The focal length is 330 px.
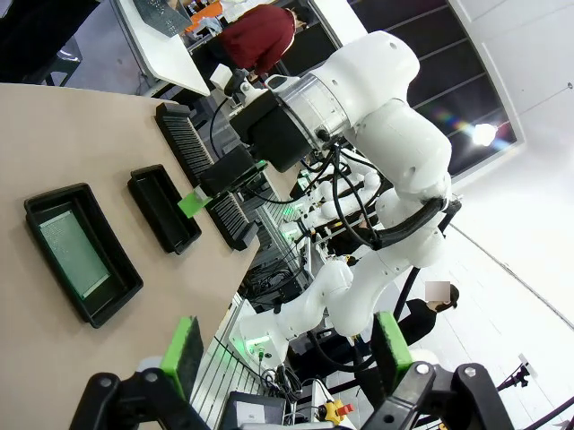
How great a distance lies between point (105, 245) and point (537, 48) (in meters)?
4.63

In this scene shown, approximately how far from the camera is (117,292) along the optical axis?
0.45 meters

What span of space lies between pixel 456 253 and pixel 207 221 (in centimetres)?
366.1

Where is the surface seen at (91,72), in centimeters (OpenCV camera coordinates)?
(-159.9, -120.6, 211.0)

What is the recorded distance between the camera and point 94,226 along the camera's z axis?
1.468ft

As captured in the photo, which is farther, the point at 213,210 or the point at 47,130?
the point at 213,210

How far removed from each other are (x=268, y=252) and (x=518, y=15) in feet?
13.65

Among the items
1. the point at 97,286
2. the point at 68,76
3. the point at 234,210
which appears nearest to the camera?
the point at 97,286

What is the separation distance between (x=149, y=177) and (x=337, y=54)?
0.50m

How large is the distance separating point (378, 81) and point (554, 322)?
2.93 meters

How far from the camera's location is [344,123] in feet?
1.20

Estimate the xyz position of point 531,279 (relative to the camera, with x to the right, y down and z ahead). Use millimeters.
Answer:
(2408, 585, 2512)

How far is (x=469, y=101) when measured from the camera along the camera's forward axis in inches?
171.56

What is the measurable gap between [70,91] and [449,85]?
519.2 cm

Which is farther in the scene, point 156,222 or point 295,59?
point 295,59

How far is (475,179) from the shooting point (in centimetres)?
459.3

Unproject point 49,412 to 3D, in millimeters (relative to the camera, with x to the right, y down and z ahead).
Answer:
(-260, 212, 238)

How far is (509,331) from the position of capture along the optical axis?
2.30 meters

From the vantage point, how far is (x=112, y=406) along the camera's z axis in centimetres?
8.0

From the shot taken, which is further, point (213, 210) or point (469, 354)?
point (469, 354)

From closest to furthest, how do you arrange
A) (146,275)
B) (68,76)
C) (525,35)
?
(146,275)
(68,76)
(525,35)

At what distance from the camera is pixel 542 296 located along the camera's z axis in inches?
88.87

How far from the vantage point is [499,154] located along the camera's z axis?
4.52 meters
